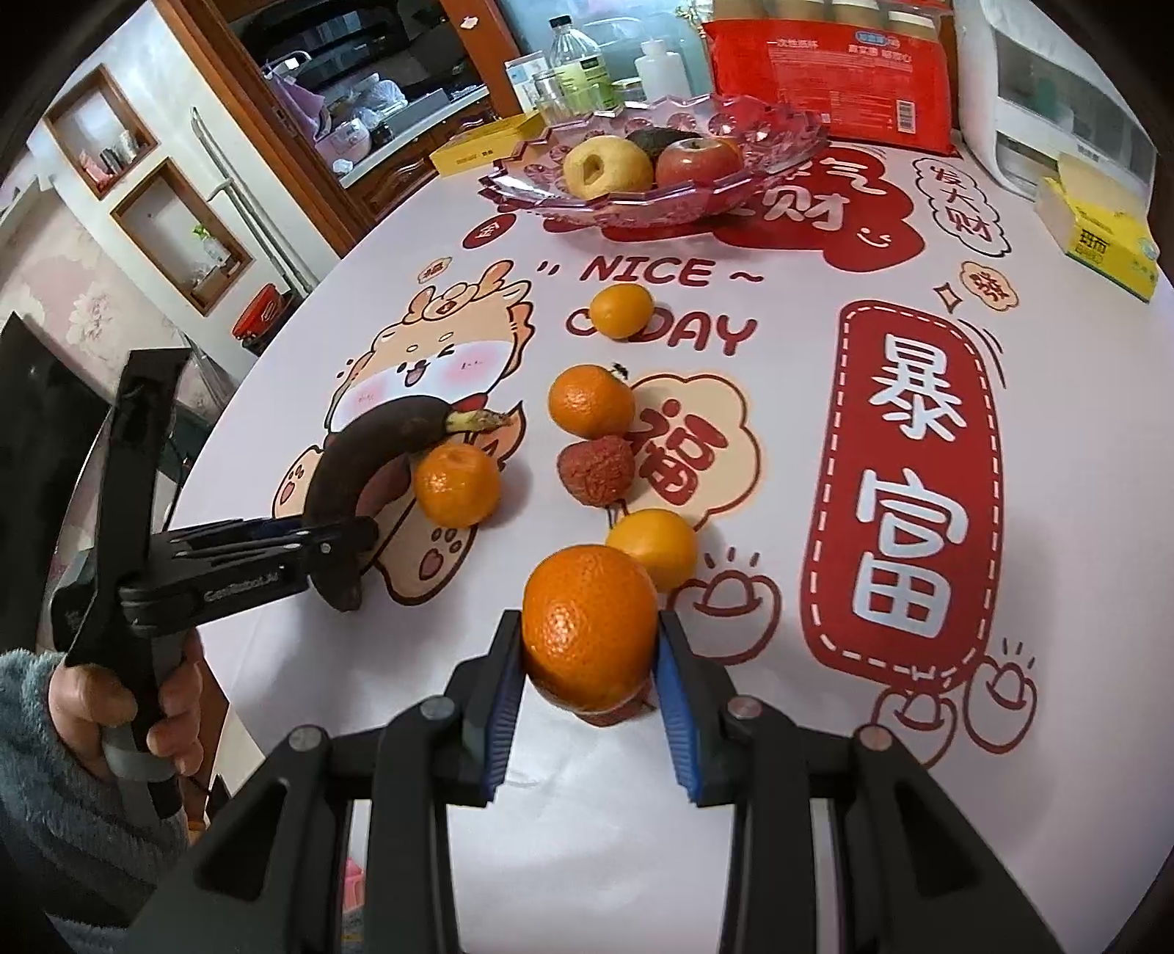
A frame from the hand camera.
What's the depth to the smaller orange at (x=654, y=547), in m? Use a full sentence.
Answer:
Seen from the camera, the smaller orange at (x=654, y=547) lies at a depth of 0.157 m.
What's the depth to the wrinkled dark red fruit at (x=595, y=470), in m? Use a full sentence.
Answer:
Seen from the camera, the wrinkled dark red fruit at (x=595, y=470) lies at a depth of 0.182 m.
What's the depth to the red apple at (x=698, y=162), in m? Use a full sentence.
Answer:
Seen from the camera, the red apple at (x=698, y=162) lies at a depth of 0.225 m.
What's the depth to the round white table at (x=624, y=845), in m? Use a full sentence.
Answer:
Seen from the camera, the round white table at (x=624, y=845) lies at a depth of 0.133 m.
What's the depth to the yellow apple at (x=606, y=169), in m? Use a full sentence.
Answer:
Seen from the camera, the yellow apple at (x=606, y=169) lies at a depth of 0.268 m.
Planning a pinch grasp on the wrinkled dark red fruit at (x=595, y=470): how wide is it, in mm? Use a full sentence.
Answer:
To fit around the wrinkled dark red fruit at (x=595, y=470), the fingers should spread 31 mm.
